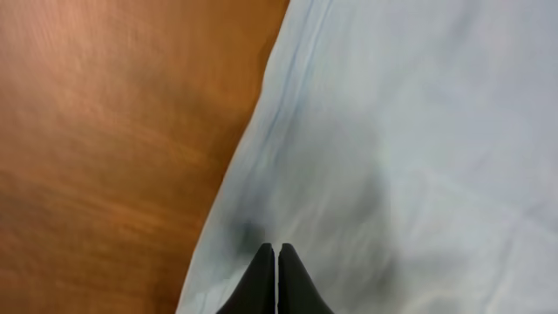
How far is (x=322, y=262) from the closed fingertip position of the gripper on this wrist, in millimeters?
34

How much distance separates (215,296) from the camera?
0.360ft

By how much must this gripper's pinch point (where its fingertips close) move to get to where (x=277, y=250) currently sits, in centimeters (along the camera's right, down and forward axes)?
(0.0, 0.4, 2.0)

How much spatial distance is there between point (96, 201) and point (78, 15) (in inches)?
2.46

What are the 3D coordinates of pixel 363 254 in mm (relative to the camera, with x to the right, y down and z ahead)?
(38, 43, 127)

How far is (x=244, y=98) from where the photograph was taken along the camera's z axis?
109 millimetres

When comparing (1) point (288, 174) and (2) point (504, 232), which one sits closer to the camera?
(1) point (288, 174)

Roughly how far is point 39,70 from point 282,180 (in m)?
0.09

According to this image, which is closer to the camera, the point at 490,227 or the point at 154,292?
the point at 154,292

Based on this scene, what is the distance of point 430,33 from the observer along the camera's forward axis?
0.13m

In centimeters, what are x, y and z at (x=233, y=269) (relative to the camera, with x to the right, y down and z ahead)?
(-1.8, 4.4, 11.0)

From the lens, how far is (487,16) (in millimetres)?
138

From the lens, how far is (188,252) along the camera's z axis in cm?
10.9

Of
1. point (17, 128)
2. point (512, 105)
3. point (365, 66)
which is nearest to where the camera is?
point (17, 128)

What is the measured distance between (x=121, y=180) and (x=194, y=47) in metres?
0.06

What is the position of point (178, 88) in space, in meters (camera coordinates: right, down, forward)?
(-0.037, -0.025, 0.102)

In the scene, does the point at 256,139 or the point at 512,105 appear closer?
the point at 256,139

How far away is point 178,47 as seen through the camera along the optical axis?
101mm

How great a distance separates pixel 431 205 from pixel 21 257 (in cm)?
16.5

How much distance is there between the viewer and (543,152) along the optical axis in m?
0.16

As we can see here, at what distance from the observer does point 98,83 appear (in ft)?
0.31

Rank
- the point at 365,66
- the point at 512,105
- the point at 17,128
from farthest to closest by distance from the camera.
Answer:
1. the point at 512,105
2. the point at 365,66
3. the point at 17,128

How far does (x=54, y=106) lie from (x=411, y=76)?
13.8cm

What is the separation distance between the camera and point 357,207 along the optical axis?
123mm

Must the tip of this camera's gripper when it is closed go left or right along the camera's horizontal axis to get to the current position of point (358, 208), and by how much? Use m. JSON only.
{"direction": "right", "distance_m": 0.035}

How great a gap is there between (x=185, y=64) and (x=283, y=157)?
50mm

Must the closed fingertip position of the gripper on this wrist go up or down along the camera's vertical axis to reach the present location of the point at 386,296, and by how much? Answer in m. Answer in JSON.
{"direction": "down", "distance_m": 0.032}
